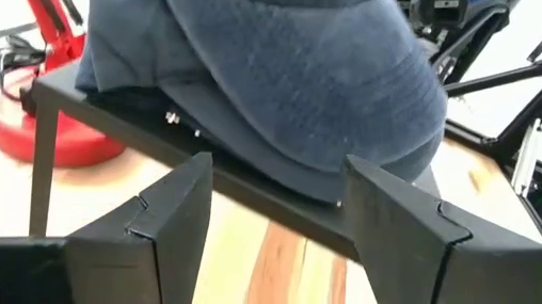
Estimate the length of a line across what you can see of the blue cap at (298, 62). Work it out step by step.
Actual size ≈ 17.8 cm
Endpoints: (79, 62), (428, 62)
Size in the image = 428 − 79 = 349 px
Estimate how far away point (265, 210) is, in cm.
16.6
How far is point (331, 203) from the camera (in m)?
0.172
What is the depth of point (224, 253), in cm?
30.1
